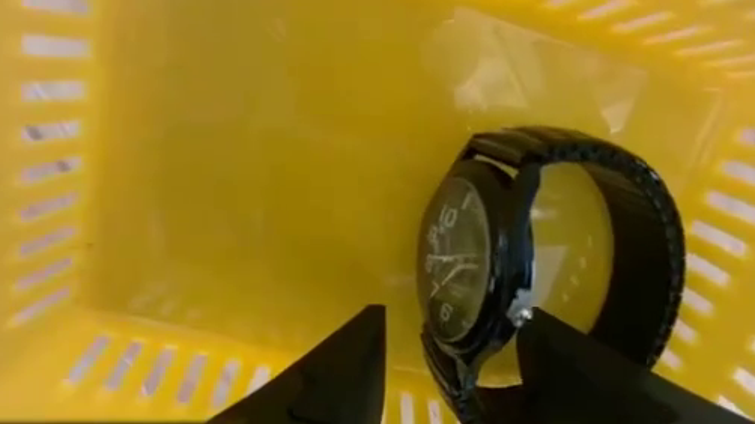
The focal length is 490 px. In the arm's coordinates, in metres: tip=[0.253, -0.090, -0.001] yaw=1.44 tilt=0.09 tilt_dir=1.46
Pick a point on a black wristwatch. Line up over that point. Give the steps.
Black wristwatch: pixel (485, 277)
Going straight down, the gripper lands at: (454, 326)
Gap right in the picture ≈ 0.001 m
Gap up in the picture ≈ 0.020 m
Picture right, in the arm's axes = (cos(yaw), sin(yaw)) = (cos(1.44), sin(1.44)) = (0.130, 0.991)
Picture up, in the arm's axes = (-sin(yaw), cos(yaw)) = (-0.991, 0.130)
Move = gap right × picture right + gap up × picture up = 0.001 × (0.130, 0.991) + 0.020 × (-0.991, 0.130) = (-0.020, 0.004) m
Target = tip + move = (0.253, -0.090) + (-0.020, 0.004) = (0.233, -0.086) m
Length of the move = √((-0.020)² + 0.004²) = 0.02040 m
Lined up already (within 0.02 m)? 0.02040 ≥ 0.02, so no
